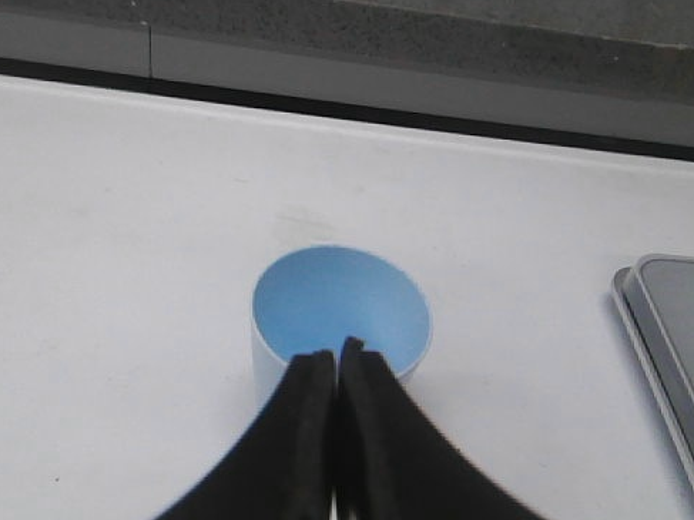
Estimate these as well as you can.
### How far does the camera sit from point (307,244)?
42.8 centimeters

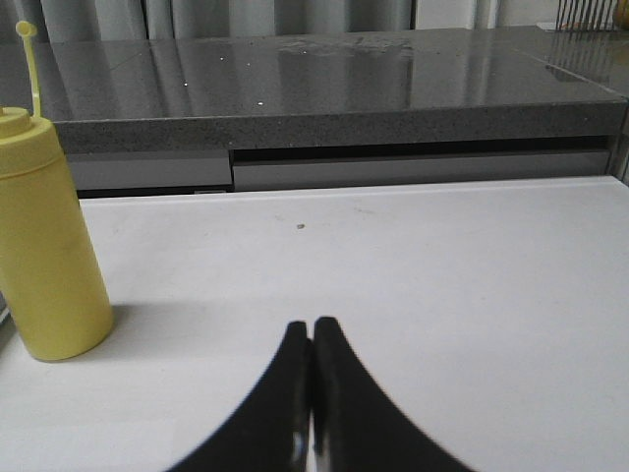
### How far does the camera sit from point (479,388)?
31.6 centimeters

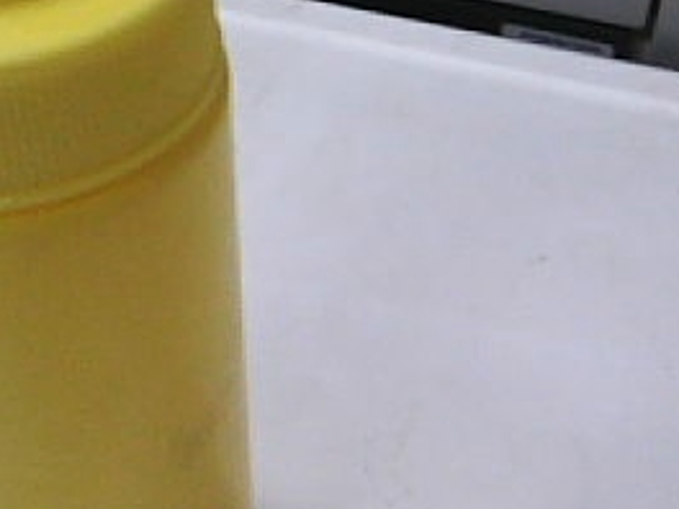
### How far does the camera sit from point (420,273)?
34.6 centimeters

